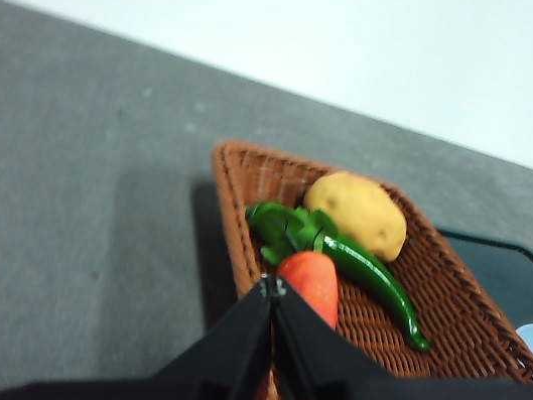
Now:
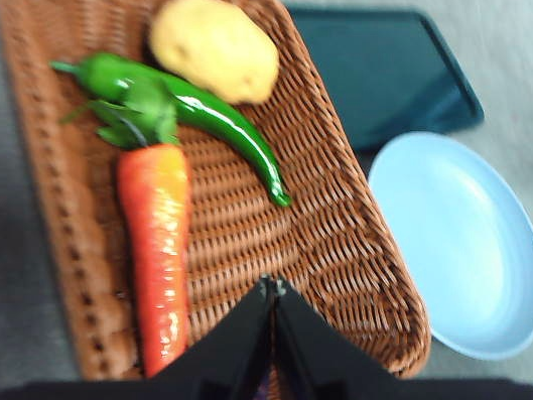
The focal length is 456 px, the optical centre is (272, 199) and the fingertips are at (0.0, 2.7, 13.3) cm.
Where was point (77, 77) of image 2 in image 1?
[249, 212]
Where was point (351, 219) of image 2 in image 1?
[501, 360]
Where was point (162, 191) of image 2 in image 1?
[315, 282]
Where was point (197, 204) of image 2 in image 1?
[339, 326]
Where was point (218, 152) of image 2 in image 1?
[357, 296]
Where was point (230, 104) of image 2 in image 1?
[367, 251]
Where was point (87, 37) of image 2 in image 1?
[258, 195]
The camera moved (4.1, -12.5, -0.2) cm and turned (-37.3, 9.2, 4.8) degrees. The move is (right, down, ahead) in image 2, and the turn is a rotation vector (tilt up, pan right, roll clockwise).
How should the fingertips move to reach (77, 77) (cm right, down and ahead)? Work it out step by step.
Same point in image 1: (249, 212)
Lens distortion: small
With the camera's turn undone = (249, 212) rotated by (37.3, -9.2, -4.8) degrees = (144, -126)
Disparity in y = -126 - 77 = -203 px
Pixels from centre = -126 - 199 = -325 px
Depth = (focal length * move down - pixels from centre * move ahead) / disparity = (456 * (-12.5) - (-325) * (-0.2)) / (-203) = (-5700 - 65) / (-203) = -5765 / (-203) = 28.4 cm
Right of the camera = (x - centre x) * depth / focal length = (77 - 272) * 28.4 / 456 = -12.1 cm
Down from the camera = (y - centre y) * depth / focal length = (77 - 199) * 28.4 / 456 = -7.6 cm
From the fingertips = (right, down, depth) - fingertips = (-12.1, -7.6, 28.4) - (0.0, 2.7, 13.3) = (-12.1, -10.3, 15.1) cm
Between the fingers? no
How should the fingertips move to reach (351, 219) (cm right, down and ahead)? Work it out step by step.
Same point in image 1: (501, 360)
Lens distortion: small
With the camera's turn undone = (501, 360) rotated by (37.3, -9.2, -4.8) degrees = (414, 35)
Disparity in y = 35 - 219 = -184 px
Pixels from centre = 35 - 199 = -164 px
Depth = (focal length * move down - pixels from centre * move ahead) / disparity = (456 * (-12.5) - (-164) * (-0.2)) / (-184) = (-5700 - 32.8) / (-184) = -5732.8 / (-184) = 31.2 cm
Right of the camera = (x - centre x) * depth / focal length = (351 - 272) * 31.2 / 456 = 5.4 cm
Down from the camera = (y - centre y) * depth / focal length = (219 - 199) * 31.2 / 456 = 1.4 cm
From the fingertips = (right, down, depth) - fingertips = (5.4, 1.4, 31.2) - (0.0, 2.7, 13.3) = (5.4, -1.3, 17.9) cm
Between the fingers? no
